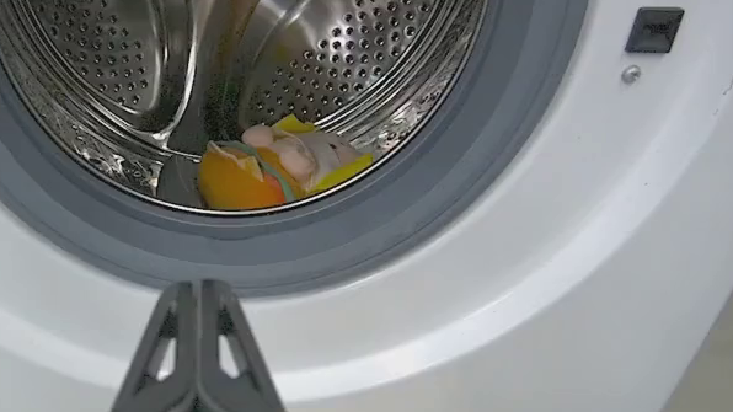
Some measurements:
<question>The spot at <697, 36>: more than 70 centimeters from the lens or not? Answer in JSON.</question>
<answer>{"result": false}</answer>
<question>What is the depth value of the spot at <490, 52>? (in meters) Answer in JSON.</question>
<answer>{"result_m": 0.363}</answer>
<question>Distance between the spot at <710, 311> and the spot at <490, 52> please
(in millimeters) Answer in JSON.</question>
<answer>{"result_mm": 217}</answer>
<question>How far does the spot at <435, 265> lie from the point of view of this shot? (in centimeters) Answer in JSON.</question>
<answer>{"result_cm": 39.7}</answer>
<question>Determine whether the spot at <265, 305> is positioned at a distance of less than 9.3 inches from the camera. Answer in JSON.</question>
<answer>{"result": false}</answer>
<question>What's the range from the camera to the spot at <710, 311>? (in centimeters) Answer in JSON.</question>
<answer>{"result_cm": 42.4}</answer>
